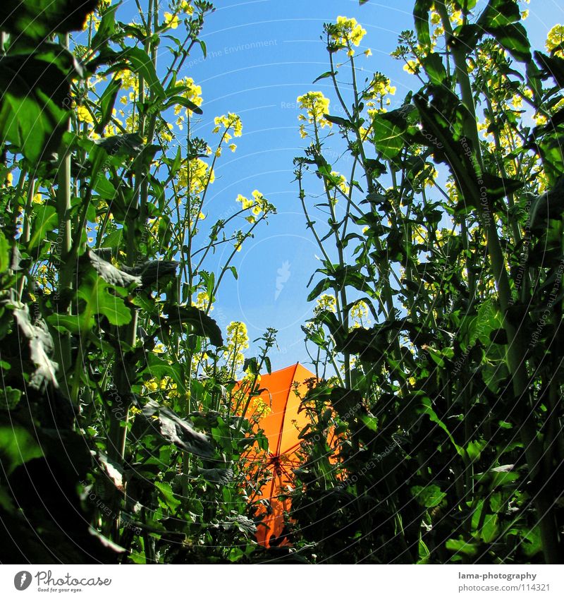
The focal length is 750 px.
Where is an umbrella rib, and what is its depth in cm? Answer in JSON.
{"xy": [285, 410], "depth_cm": 382.8}
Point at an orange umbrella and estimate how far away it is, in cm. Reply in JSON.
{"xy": [280, 444], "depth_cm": 388.0}
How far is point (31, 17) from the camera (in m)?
1.709
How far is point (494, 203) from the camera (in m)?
1.975
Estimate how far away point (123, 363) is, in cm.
193.7
